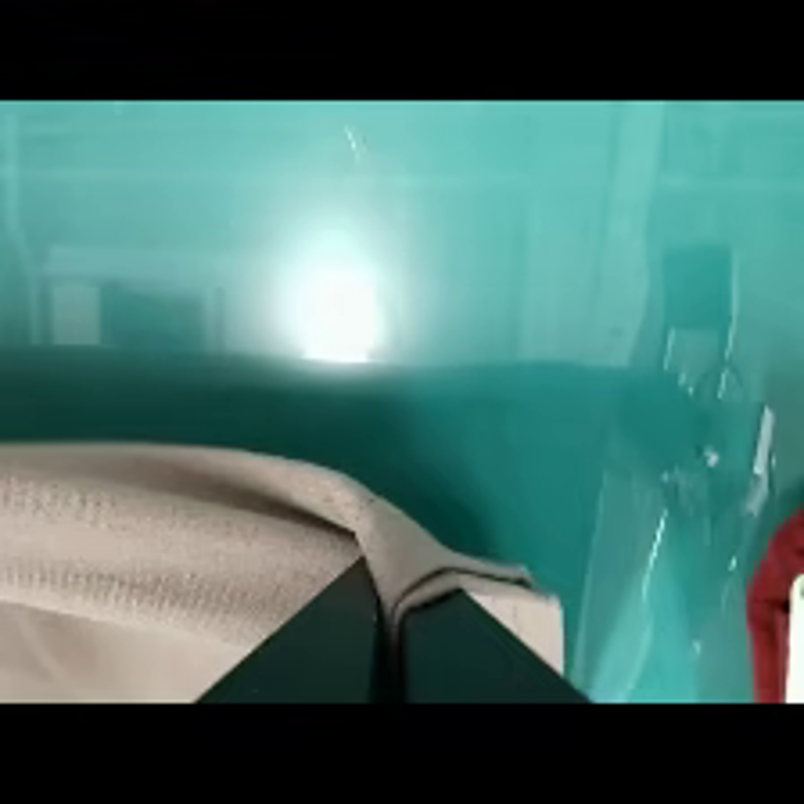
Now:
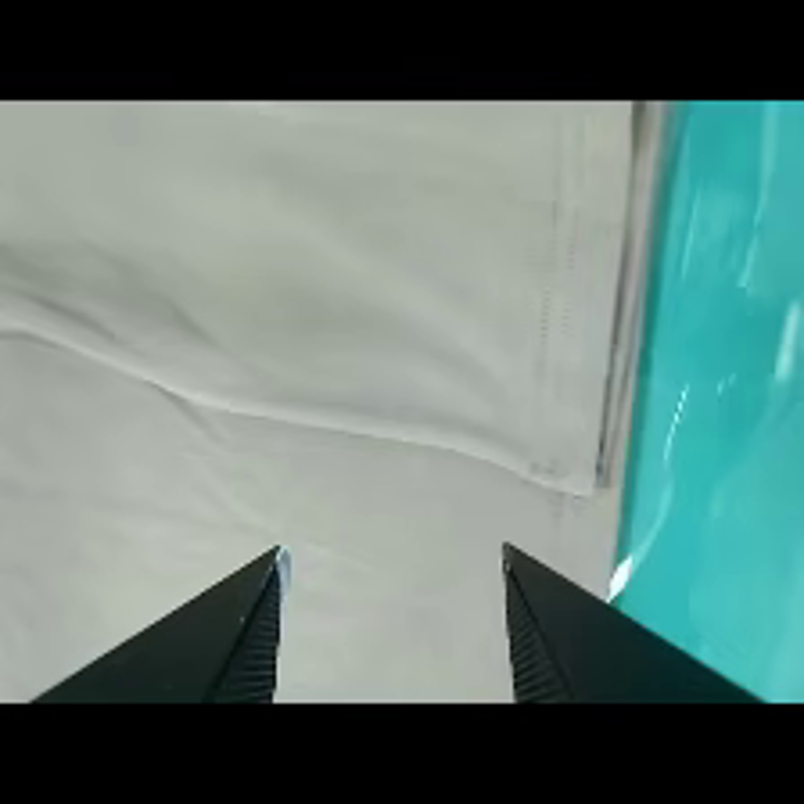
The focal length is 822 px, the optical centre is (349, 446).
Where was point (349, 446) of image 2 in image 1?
out of view
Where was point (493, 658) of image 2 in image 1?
out of view
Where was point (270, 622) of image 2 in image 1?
on the gripper
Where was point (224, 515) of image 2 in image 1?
out of view
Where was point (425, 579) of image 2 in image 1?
out of view
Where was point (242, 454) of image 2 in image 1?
out of view
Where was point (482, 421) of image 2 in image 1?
out of view
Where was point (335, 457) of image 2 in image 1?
out of view
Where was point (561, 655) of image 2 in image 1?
on the gripper
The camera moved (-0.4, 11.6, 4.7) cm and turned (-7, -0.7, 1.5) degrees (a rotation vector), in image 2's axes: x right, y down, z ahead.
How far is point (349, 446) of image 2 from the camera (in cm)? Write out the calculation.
In image 1: out of view, so can't triangulate
Estimated depth ≈ 31.4 cm
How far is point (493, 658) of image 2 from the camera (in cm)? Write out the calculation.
In image 1: out of view, so can't triangulate
Estimated depth ≈ 32.8 cm
